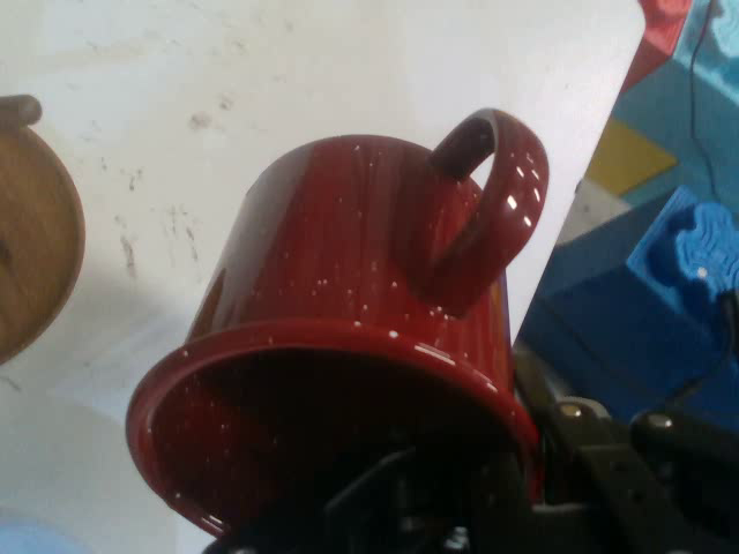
So how far away from us is the spot at x=14, y=113 in this picture, in inches? Leave out the unit.
8.6
Tell which is farther away: the spot at x=523, y=427 or the spot at x=270, y=55.
spot at x=270, y=55
Camera-to-spot at x=446, y=342 range, in inches? Leave out the unit.
5.0
What's the distance to the spot at x=325, y=103 from the camera position, in inches? Leave out the unit.
17.8
